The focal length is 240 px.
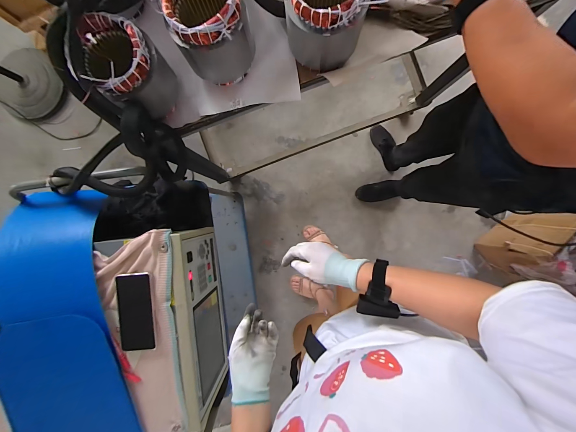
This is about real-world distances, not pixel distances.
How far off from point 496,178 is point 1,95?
1.930 meters

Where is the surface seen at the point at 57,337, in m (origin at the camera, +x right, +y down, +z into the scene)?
(-0.530, 0.280, 0.558)

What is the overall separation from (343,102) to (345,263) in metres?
1.163

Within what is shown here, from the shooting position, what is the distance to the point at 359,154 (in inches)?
53.15

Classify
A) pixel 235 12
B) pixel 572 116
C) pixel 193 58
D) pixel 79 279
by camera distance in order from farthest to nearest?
pixel 79 279 → pixel 193 58 → pixel 235 12 → pixel 572 116

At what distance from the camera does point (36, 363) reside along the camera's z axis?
1.730 feet

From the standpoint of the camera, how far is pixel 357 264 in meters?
0.421

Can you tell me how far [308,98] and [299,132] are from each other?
17.6 cm

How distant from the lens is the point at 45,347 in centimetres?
53.9

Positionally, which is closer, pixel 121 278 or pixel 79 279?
pixel 121 278

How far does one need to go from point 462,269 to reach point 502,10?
4.691ft

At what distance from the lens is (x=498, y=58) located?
0.891ft

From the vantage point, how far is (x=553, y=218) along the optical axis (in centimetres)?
104.5

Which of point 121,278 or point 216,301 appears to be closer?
point 121,278

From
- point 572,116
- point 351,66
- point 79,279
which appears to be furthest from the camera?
point 79,279

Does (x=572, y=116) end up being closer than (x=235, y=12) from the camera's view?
Yes

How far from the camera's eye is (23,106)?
42.20 inches

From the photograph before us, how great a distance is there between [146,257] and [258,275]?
2.982 ft

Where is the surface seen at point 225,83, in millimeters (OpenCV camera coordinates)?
(-147, -310, 569)

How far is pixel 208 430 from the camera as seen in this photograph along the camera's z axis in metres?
0.626

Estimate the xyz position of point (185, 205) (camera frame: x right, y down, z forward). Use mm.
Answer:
(-301, -31, 711)

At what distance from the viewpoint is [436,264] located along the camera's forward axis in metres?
1.363

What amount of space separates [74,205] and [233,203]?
0.656 meters
